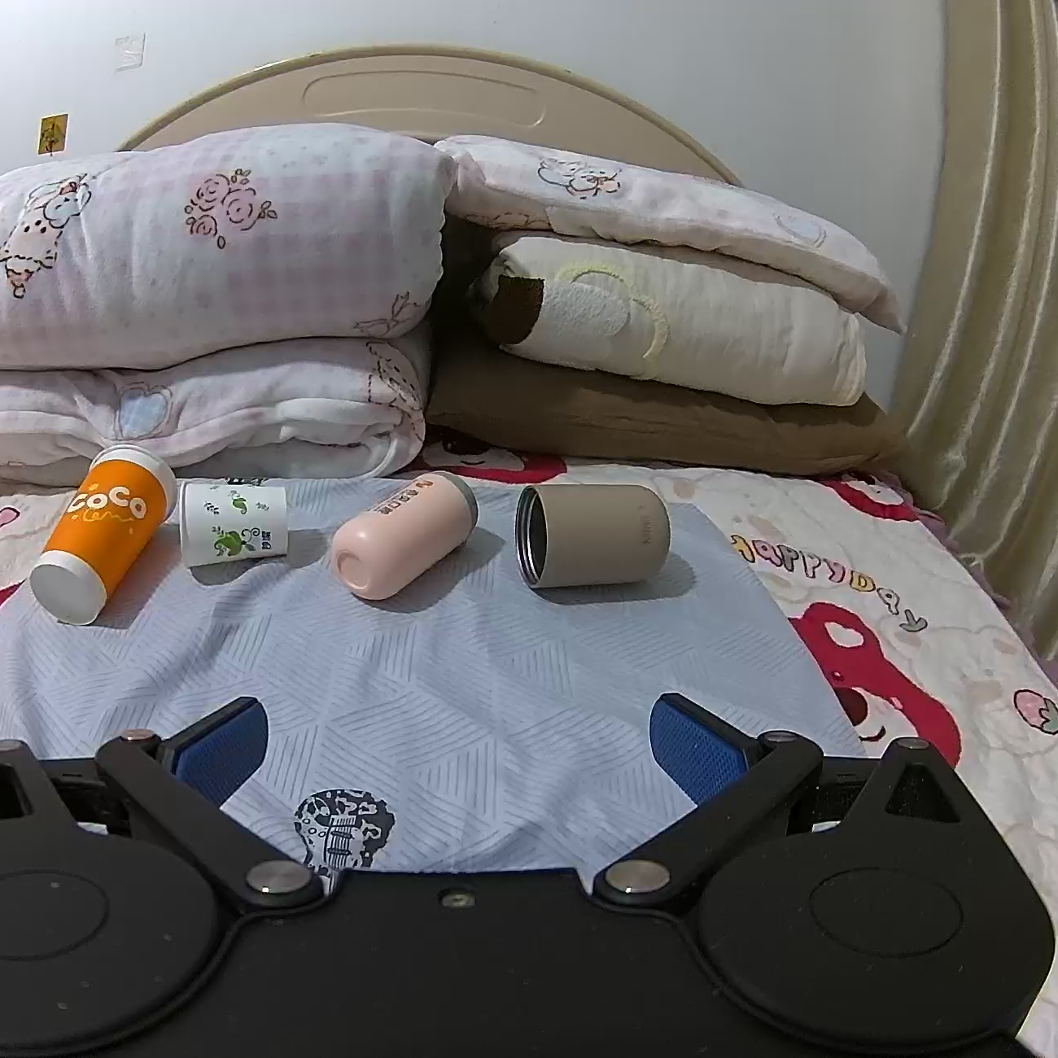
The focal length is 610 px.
Sanity check: how long is the beige tumbler seen at (578, 534) really? Tell me briefly.
Answer:
Around 121 mm, longest side.
To pick up the white paper cup seen at (225, 523), how wide is it across? Tell me briefly.
Answer:
Approximately 56 mm.
Determine the physical width of the beige tumbler seen at (578, 534). Tell me briefly.
Answer:
About 72 mm across.
Guess how far the beige tumbler seen at (578, 534) is from the lens. Answer in a sentence.
Answer:
It's 410 mm away.
How far away does the white paper cup seen at (225, 523) sit from the point where this was shot? Answer in a sentence.
Answer:
The camera is 410 mm from the white paper cup seen at (225, 523).
